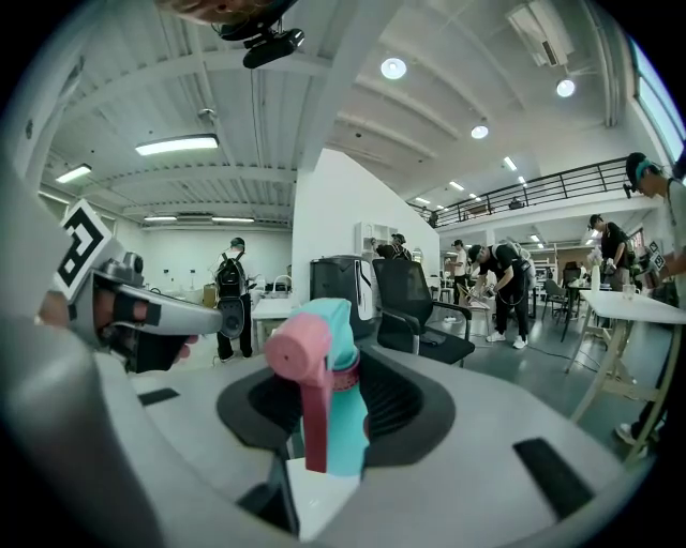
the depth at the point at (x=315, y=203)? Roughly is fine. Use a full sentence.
The z-distance from the camera to the point at (x=315, y=203) is 94 in.

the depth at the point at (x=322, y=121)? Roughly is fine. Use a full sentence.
The z-distance from the camera to the point at (x=322, y=121) is 48 in.

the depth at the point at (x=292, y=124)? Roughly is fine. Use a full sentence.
The z-distance from the camera to the point at (x=292, y=124) is 58 in.

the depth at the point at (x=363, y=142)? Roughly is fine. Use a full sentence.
The z-distance from the camera to the point at (x=363, y=142) is 193 in.

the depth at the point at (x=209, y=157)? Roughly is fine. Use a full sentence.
The z-distance from the camera to the point at (x=209, y=157) is 69 in.

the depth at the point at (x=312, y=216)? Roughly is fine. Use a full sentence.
The z-distance from the camera to the point at (x=312, y=216) is 92 in.

